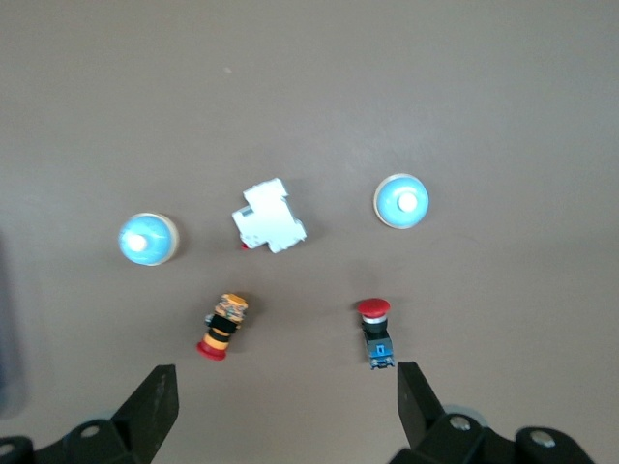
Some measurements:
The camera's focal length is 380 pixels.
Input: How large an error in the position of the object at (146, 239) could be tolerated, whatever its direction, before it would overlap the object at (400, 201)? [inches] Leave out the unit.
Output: 9
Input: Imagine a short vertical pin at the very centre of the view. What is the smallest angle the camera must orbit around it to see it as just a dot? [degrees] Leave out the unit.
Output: 7
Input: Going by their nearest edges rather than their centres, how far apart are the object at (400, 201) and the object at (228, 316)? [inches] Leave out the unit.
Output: 7
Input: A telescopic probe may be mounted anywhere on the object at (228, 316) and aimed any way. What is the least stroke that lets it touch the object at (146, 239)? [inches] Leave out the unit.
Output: 3
